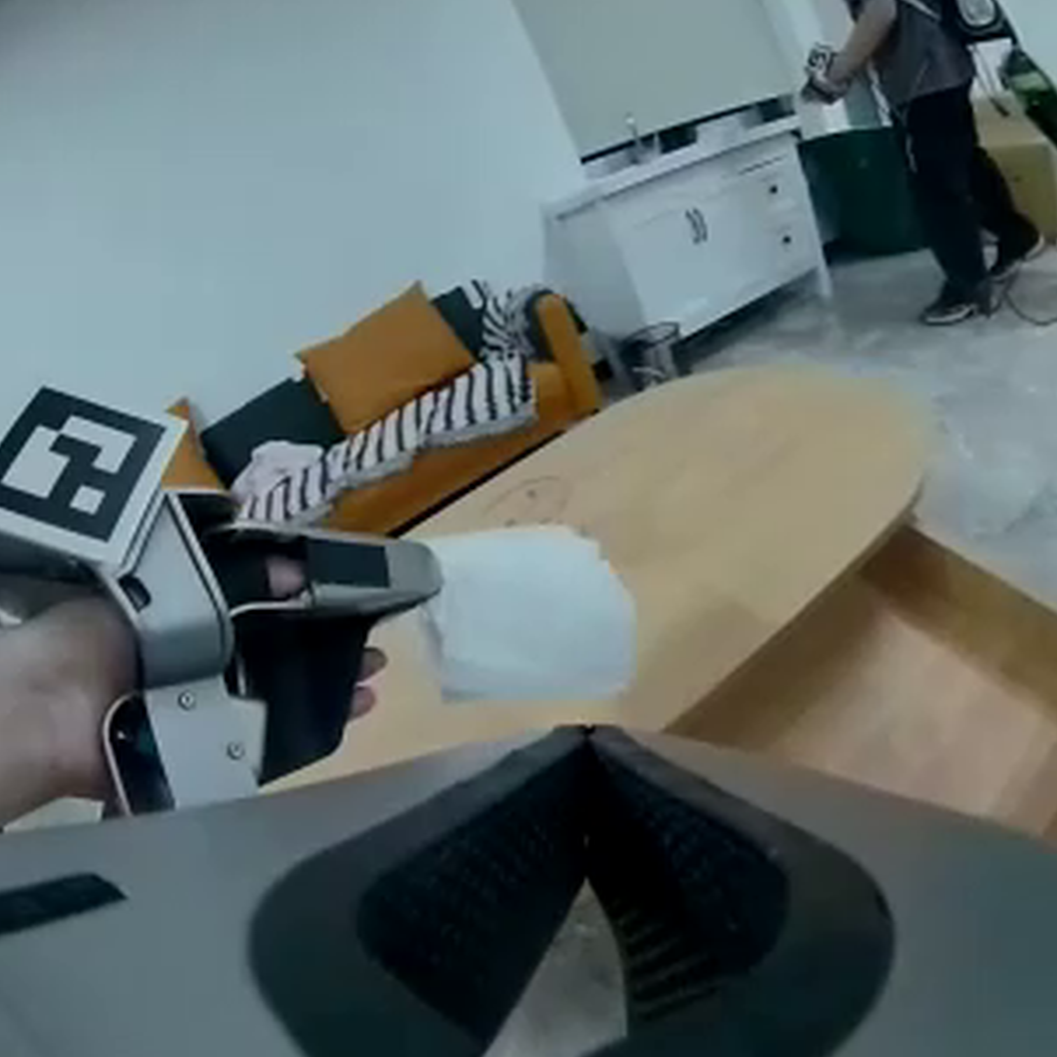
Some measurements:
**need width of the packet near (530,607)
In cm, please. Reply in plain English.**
My estimate is 9.9 centimetres.

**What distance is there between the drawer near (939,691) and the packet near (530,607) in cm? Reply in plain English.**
Somewhere around 36.0 centimetres.

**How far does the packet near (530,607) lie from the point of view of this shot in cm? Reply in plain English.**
Estimated at 24.3 centimetres.

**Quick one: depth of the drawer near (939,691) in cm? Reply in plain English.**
Around 37.2 centimetres.

